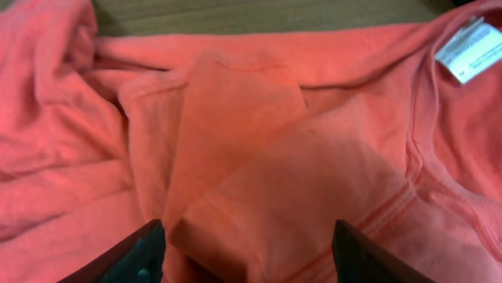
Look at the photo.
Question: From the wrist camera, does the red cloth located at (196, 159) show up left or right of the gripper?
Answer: left

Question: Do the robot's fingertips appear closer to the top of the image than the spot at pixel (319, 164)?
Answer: no

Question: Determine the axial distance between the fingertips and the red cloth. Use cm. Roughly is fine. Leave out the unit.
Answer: 5

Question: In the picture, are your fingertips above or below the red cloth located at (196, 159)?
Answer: below

